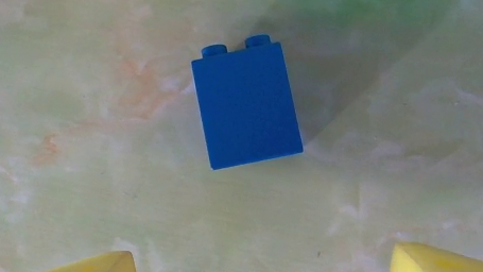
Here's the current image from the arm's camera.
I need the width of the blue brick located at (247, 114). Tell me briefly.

Roughly 3.1 cm.

